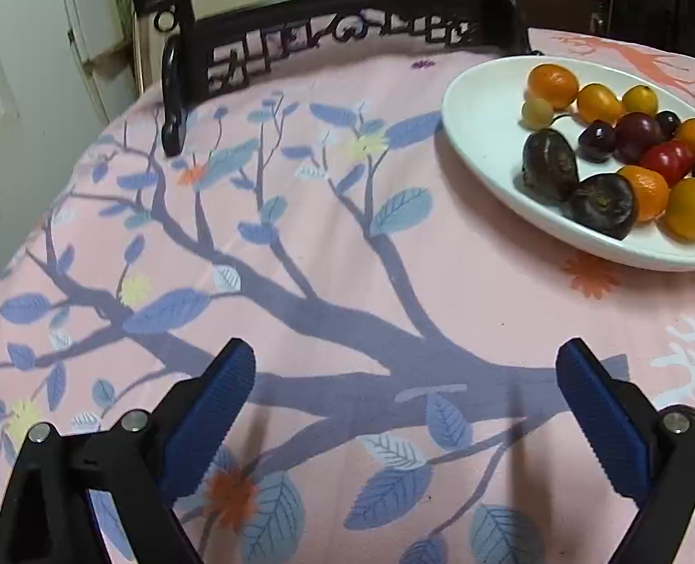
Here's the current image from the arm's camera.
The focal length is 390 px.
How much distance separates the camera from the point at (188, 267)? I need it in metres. ~0.218 metres
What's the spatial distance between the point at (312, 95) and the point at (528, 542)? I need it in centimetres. ~35.9 centimetres
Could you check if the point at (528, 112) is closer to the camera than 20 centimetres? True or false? false
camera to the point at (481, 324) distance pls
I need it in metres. ~0.170 metres
